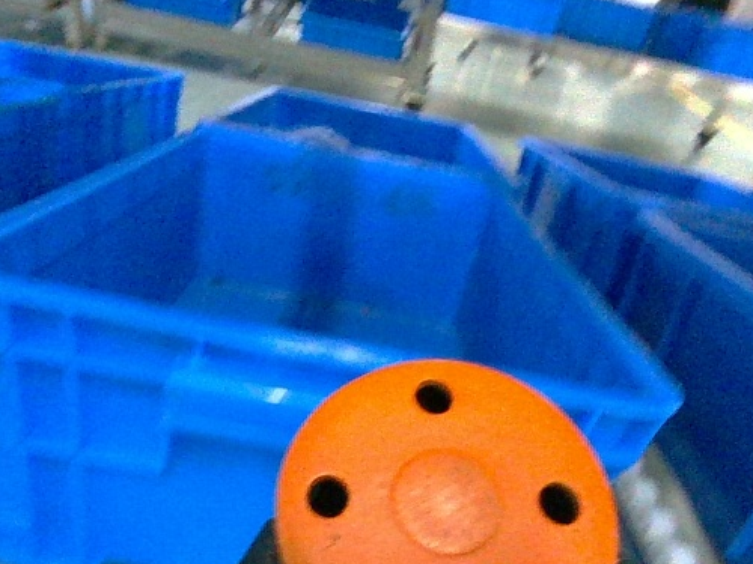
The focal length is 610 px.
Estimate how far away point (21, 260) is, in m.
0.295
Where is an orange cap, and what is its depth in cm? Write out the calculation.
Location: (446, 521)
Endpoints: (277, 527), (616, 527)
Apparent span = 616 − 277 = 339 px
Real span ≈ 4.0 cm
Distance from the camera = focal length × real span / apparent span = 610 × 4.0 / 339 = 7.2 cm
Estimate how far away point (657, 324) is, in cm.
57.0
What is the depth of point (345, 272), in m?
0.646
